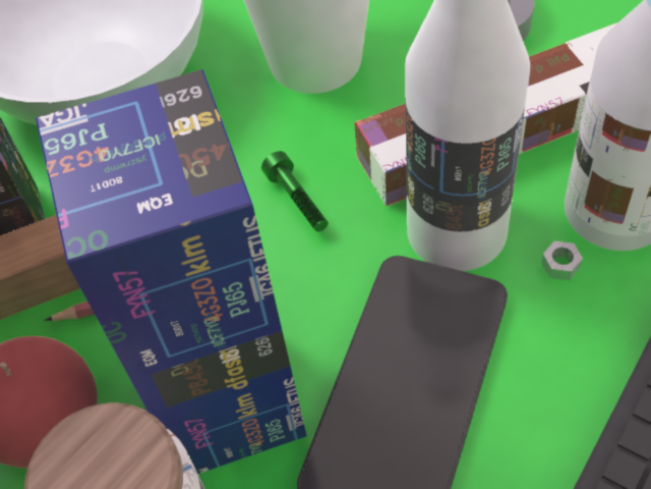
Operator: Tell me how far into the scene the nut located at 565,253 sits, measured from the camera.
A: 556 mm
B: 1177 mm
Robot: A: 556 mm
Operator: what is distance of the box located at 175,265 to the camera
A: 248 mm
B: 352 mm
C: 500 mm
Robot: B: 352 mm
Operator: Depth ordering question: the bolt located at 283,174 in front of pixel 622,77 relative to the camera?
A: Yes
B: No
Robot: B: No
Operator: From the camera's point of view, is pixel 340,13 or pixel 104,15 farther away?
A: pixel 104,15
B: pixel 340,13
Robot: A: pixel 104,15
